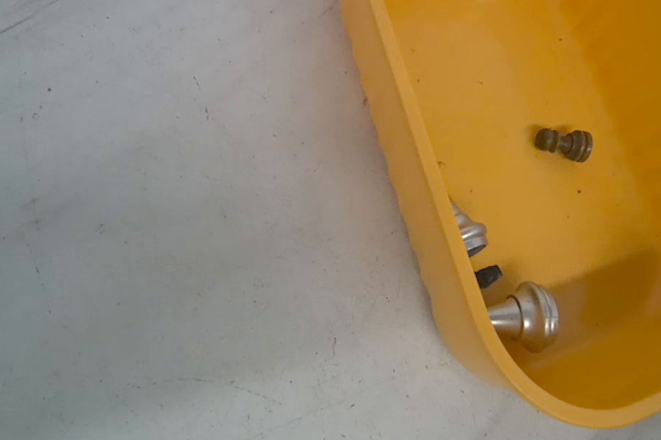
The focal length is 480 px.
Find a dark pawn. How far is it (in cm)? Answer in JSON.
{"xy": [563, 144], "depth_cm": 25.4}
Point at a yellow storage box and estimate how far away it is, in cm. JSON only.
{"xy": [552, 32], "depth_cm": 28.1}
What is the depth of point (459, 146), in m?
0.244
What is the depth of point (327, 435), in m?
0.196
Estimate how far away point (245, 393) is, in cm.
19.1
